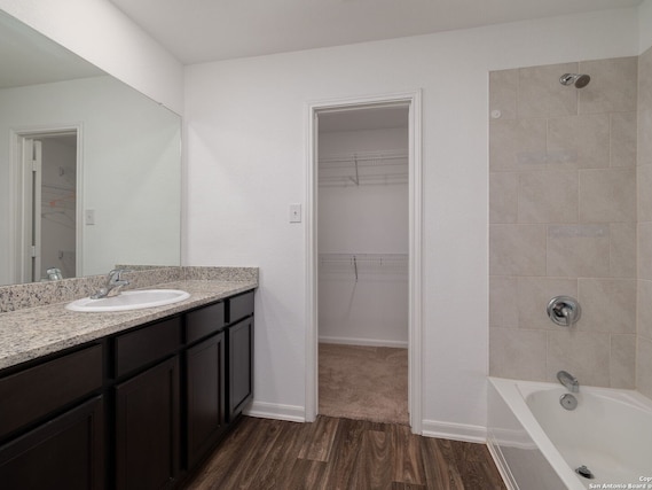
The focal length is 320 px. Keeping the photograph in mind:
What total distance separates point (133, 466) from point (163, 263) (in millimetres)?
1201

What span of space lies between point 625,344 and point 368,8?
2210mm

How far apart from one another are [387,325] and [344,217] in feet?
4.19

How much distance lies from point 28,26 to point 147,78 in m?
0.63

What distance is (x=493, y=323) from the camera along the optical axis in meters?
1.82

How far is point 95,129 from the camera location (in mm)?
1618

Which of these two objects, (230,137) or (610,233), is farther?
(230,137)

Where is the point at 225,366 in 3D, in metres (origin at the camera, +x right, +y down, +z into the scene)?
(-0.55, 0.66, 1.74)

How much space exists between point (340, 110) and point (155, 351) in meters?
1.67

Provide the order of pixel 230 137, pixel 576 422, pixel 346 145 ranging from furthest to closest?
pixel 346 145 > pixel 230 137 > pixel 576 422

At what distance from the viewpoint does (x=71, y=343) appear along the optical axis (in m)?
0.91

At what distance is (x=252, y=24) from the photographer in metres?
1.79

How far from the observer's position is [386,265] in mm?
3500

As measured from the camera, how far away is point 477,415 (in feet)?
6.04

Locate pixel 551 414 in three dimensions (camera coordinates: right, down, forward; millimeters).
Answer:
(1174, 883, 1682)

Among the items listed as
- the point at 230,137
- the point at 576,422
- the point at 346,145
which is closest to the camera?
the point at 576,422

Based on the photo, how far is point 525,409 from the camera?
1.52m

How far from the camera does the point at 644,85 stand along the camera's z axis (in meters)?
1.63

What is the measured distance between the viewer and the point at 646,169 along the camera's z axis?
5.28 feet

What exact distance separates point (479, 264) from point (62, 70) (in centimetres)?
231

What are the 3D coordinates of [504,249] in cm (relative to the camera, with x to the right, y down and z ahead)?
(100, 2, 180)

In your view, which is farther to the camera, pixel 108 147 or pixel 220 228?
pixel 220 228

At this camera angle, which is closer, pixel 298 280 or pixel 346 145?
pixel 298 280
